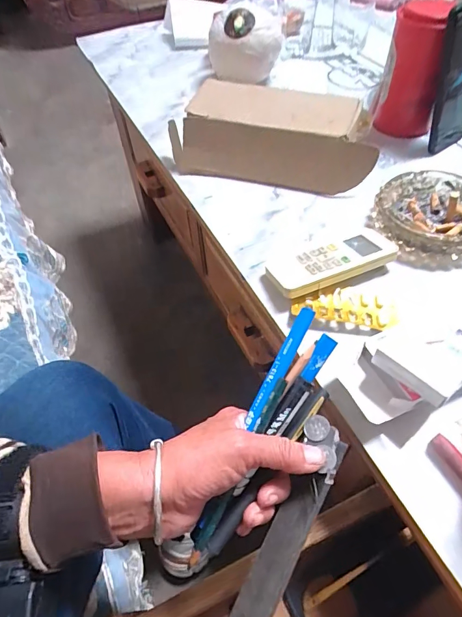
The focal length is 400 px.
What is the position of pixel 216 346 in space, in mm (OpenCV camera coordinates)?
(-37, 97, 1014)

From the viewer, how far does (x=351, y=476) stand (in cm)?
40.7

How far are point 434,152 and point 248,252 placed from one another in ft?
1.112

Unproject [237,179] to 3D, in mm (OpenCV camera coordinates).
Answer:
(9, -169, 530)

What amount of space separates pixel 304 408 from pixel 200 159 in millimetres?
365

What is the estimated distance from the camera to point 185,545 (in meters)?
0.630

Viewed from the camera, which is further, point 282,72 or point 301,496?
point 282,72

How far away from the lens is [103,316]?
1.077 m

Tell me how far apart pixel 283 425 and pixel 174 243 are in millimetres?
911

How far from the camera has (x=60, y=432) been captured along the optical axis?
1.136 feet

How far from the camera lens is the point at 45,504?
0.250 metres

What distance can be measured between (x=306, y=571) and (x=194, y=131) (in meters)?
0.537

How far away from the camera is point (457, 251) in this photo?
42.1cm

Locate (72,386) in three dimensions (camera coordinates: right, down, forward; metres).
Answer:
(-0.138, 0.067, 0.349)

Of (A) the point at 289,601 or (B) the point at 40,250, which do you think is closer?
(A) the point at 289,601

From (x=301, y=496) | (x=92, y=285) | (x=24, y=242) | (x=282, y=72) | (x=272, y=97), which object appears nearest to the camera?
(x=301, y=496)

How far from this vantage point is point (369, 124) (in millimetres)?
603

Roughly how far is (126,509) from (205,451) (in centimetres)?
6.0

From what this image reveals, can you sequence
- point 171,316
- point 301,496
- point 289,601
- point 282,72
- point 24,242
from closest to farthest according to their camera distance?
point 301,496 < point 289,601 < point 24,242 < point 282,72 < point 171,316

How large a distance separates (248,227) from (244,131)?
0.128 meters

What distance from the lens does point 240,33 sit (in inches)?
27.41

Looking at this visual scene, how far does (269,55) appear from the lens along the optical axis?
70.1cm
